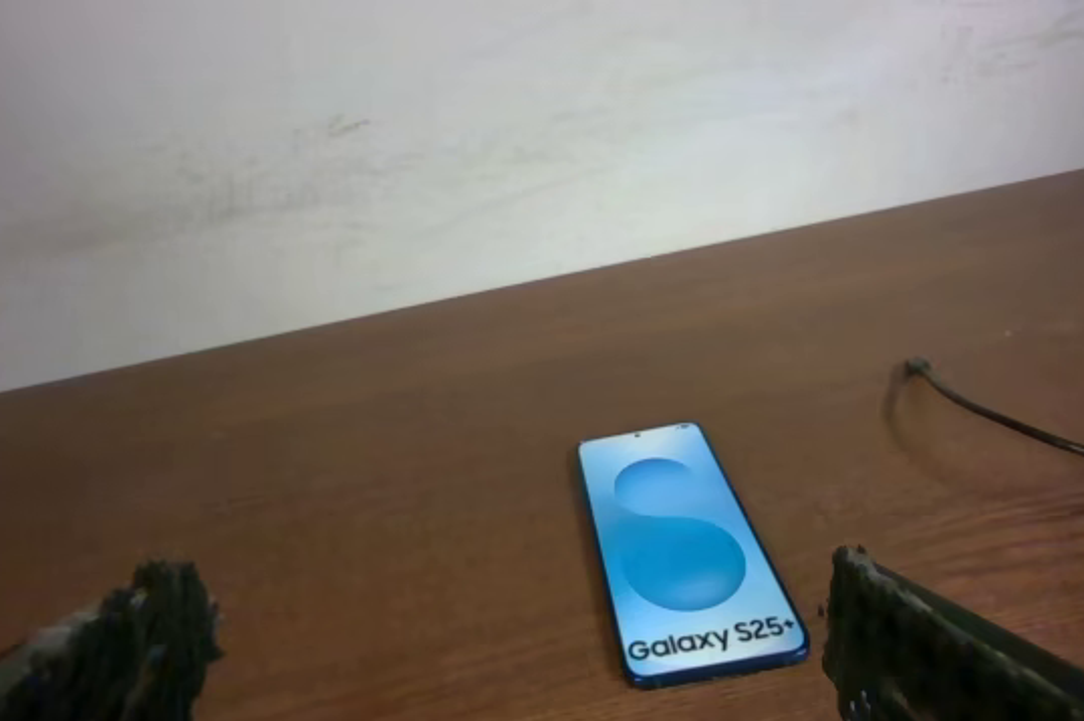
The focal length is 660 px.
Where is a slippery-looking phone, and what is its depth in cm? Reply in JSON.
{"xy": [708, 617], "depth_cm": 27.9}
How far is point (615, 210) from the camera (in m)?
0.618
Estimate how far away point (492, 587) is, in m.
0.320
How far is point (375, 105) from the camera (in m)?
0.543
